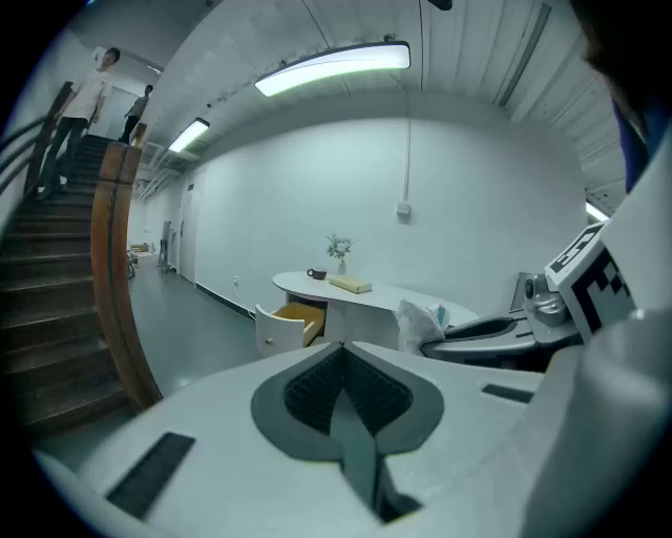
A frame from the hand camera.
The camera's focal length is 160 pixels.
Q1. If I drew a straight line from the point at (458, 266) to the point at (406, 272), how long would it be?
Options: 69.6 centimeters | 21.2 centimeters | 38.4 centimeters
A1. 38.4 centimeters

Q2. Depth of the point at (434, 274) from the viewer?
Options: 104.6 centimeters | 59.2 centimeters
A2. 104.6 centimeters

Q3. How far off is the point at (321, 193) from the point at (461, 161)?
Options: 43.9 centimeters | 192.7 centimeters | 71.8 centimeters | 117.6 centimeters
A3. 117.6 centimeters

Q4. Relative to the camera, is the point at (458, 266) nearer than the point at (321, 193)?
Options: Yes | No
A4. Yes

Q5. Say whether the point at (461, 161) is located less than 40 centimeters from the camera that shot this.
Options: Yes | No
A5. No

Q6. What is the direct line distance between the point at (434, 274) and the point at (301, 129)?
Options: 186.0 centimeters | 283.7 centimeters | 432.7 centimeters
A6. 186.0 centimeters

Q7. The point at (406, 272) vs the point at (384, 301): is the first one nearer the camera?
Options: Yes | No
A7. No

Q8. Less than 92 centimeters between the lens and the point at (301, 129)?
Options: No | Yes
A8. No

